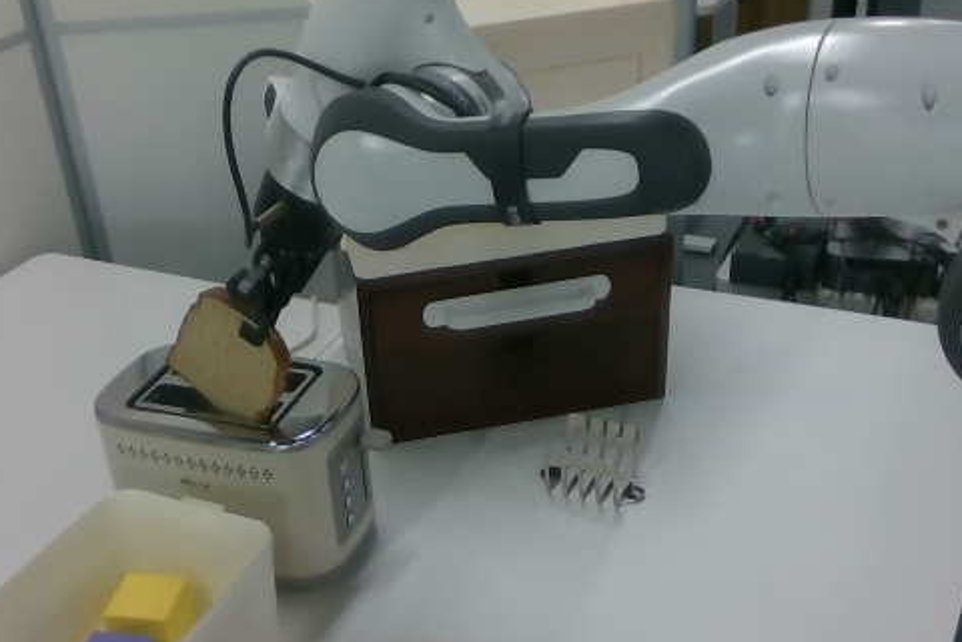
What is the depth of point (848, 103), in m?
0.646
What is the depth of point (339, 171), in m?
0.759
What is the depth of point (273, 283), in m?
0.988
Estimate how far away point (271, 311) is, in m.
1.020
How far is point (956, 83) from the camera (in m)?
0.622
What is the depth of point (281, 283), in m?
0.993
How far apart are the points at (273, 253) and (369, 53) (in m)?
0.195
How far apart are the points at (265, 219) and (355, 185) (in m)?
0.203
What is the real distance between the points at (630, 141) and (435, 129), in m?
0.121
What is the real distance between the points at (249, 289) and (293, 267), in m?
0.044
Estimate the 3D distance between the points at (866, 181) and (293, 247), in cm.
44.0
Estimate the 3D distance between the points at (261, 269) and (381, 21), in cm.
23.5
